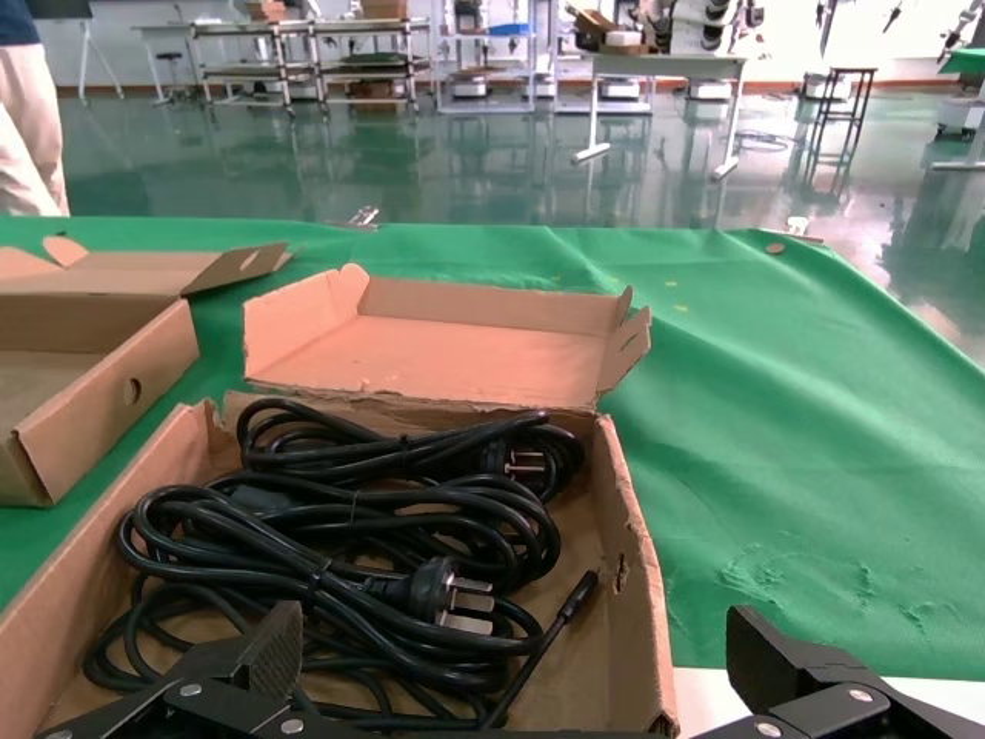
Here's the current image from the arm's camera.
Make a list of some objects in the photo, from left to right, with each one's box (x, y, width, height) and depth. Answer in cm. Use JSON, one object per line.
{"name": "green tablecloth", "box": [0, 219, 985, 460], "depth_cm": 36.9}
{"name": "open cardboard box", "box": [0, 237, 288, 270], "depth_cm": 47.4}
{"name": "open cardboard box", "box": [0, 265, 677, 474], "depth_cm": 43.8}
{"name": "black power cable", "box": [83, 399, 513, 332], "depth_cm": 29.2}
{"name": "white folding table", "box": [132, 22, 68, 83], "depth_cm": 423.2}
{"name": "white metal rack", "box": [191, 20, 126, 95], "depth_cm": 411.2}
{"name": "white metal rack", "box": [312, 18, 120, 94], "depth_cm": 373.9}
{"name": "white metal rack", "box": [432, 0, 105, 114], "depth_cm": 393.9}
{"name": "white metal rack", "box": [548, 0, 106, 115], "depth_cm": 366.3}
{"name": "white folding table", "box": [573, 54, 175, 125], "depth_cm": 247.8}
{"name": "black stool", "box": [816, 66, 61, 79], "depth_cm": 347.9}

